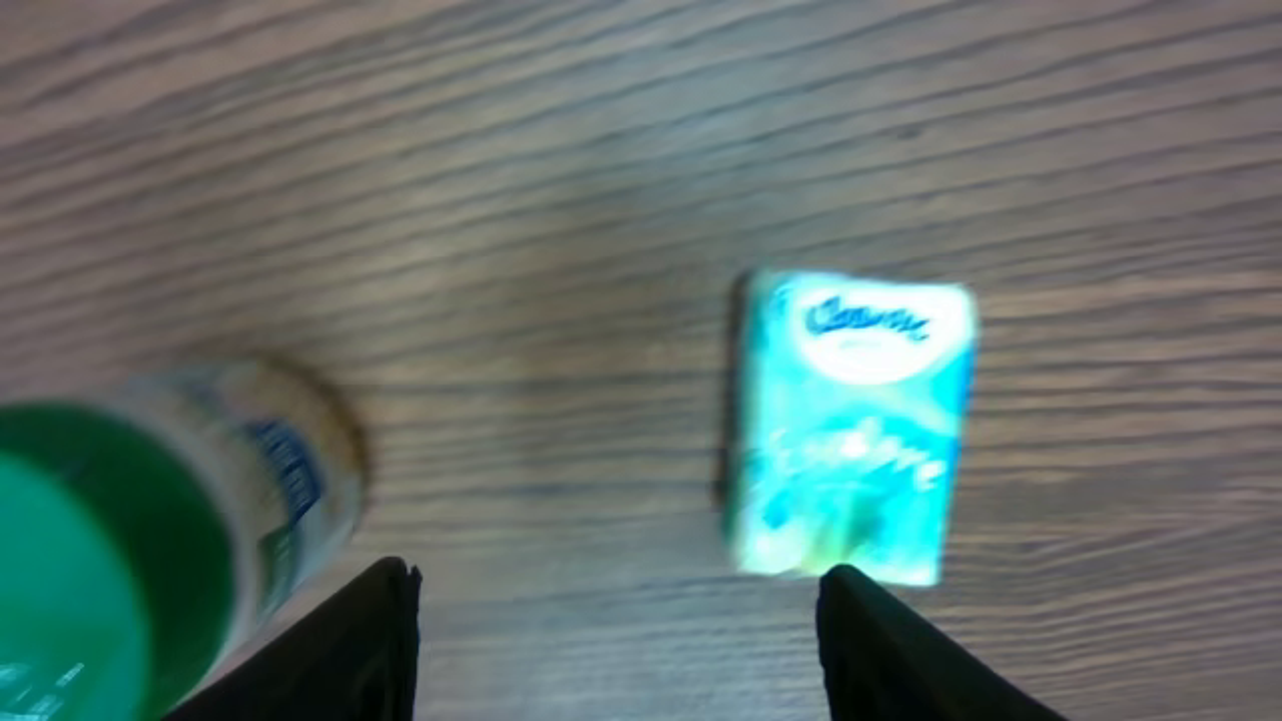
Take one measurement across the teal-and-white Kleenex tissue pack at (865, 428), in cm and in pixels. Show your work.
Real size ≈ 5.1 cm
Opposite edges: (740, 418), (960, 436)
Size in pixels = sqrt((960 - 740)^2 + (436 - 418)^2) = 221 px
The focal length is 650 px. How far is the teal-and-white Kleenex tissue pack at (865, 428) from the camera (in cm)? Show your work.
Distance = focal length * real size / size in pixels = 650 * 5.1 / 221 = 15.0 cm
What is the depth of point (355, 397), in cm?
18.2
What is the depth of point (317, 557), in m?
0.158
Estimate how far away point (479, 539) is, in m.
0.188
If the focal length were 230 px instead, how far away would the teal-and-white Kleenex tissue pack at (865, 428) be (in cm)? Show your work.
Distance = focal length * real size / size in pixels = 230 * 5.1 / 221 = 5.3 cm
